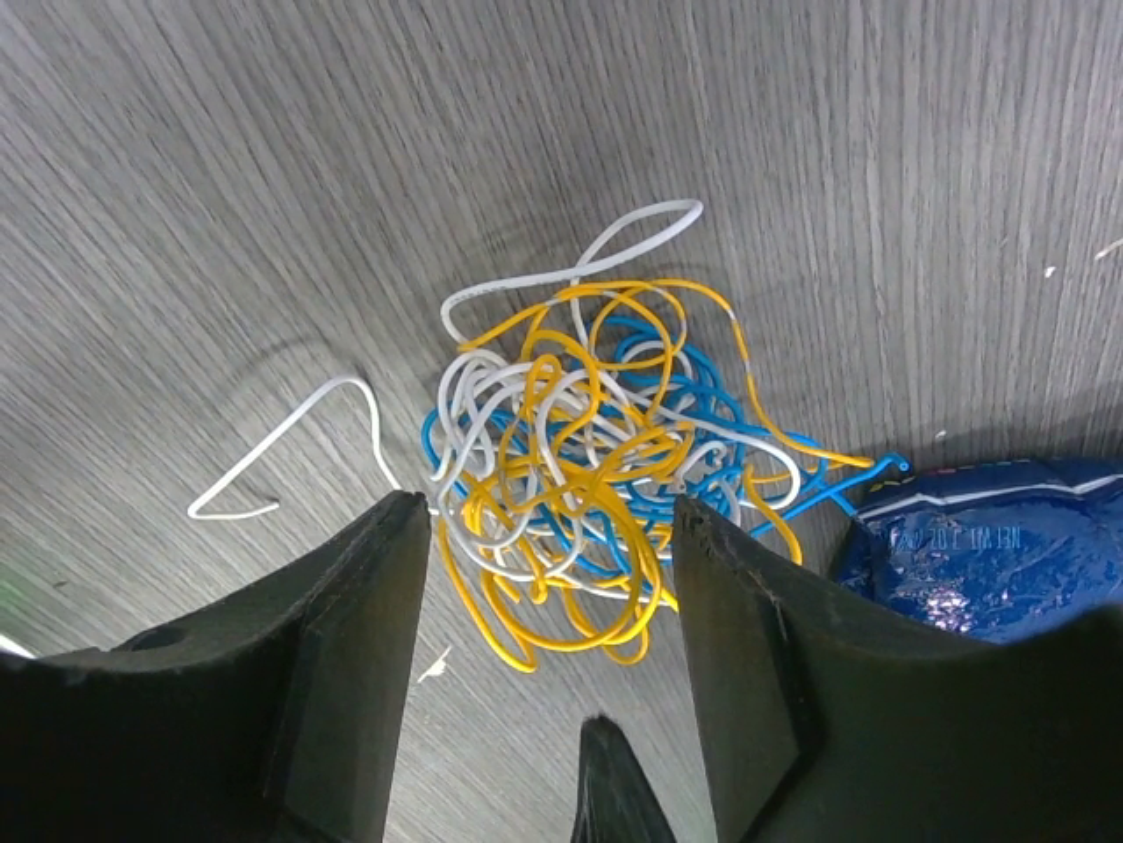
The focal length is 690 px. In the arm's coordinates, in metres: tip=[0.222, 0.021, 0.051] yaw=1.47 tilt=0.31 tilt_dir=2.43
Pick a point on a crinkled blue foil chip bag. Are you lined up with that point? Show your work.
Crinkled blue foil chip bag: pixel (995, 552)
Spot straight below the gripper: (538, 472)
Error right in the image: about 0.138 m
Error up in the image: about -0.048 m
Image right, in the arm's axes = (cos(yaw), sin(yaw)) = (cos(1.47), sin(1.47)) = (0.101, 0.995)
Image up, in the arm's axes = (-sin(yaw), cos(yaw)) = (-0.995, 0.101)
Move = error right * image right + error up * image up = 0.138 * (0.101, 0.995) + (-0.048) * (-0.995, 0.101) = (0.062, 0.132) m
Goal = tip + move = (0.222, 0.021) + (0.062, 0.132) = (0.284, 0.153) m
Length of the move = sqrt(0.062^2 + 0.132^2) = 0.146 m
Lined up (within 0.02 m)? 0.146 >= 0.02, so no
